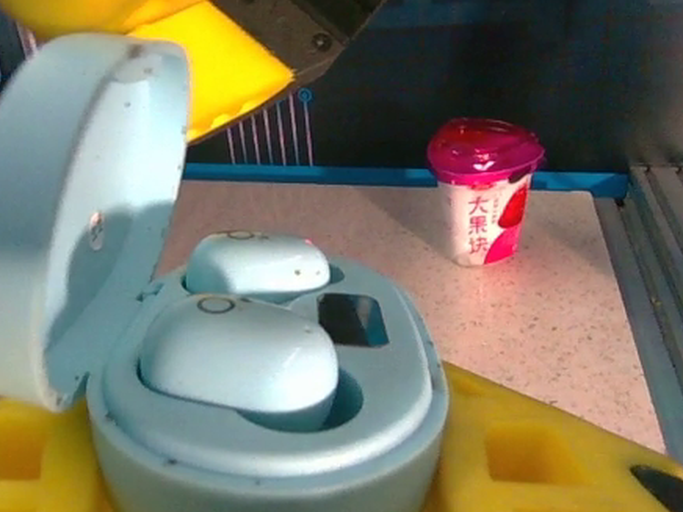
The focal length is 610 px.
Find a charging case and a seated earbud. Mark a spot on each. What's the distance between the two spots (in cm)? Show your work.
Charging case: pixel (312, 487), depth ≈ 5.0 cm
Seated earbud: pixel (256, 359), depth ≈ 5.8 cm
Offset across the image ≈ 1.0 cm
Depth offset = 5.8 − 5.0 = 0.8 cm
Distance = √(offset across the image² + depth offset²) = √(1.0² + 0.8²) = 1.3 cm
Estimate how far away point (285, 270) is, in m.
0.082
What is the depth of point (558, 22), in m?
0.627
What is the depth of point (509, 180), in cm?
49.1
